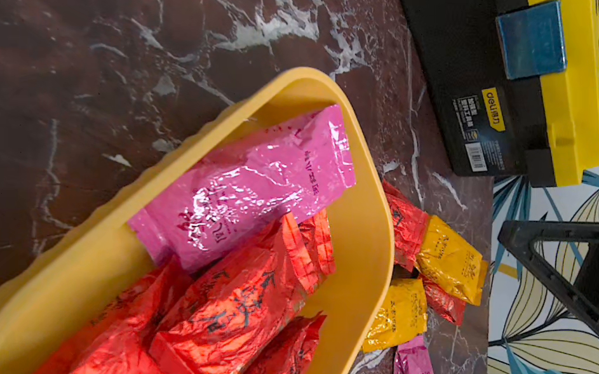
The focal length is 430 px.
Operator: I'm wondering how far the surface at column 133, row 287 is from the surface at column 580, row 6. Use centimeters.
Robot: approximately 43 cm
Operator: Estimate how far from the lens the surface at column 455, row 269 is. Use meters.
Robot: approximately 0.45 m
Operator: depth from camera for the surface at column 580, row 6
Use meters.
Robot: approximately 0.38 m
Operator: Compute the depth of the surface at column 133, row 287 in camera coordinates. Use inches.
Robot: approximately 9 in
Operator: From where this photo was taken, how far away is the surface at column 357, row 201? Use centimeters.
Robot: approximately 31 cm
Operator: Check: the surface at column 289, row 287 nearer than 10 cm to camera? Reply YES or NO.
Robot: NO
